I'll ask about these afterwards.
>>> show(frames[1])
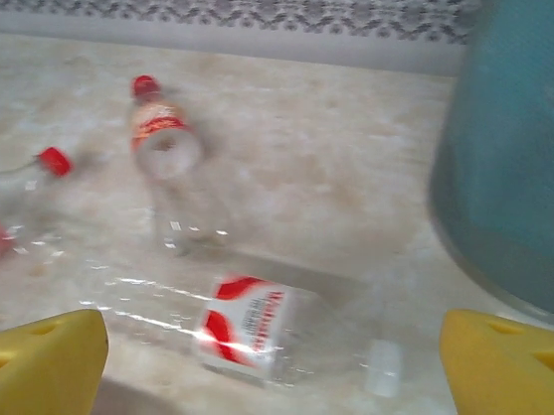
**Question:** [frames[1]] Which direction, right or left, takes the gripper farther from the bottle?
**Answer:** Right.

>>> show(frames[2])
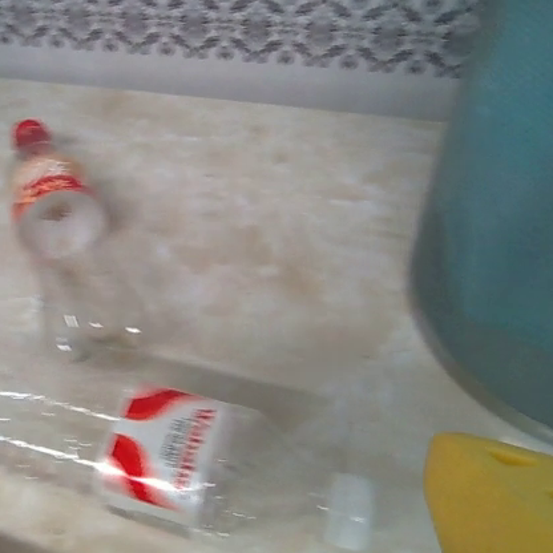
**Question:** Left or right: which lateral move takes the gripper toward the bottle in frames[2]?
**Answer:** Left.

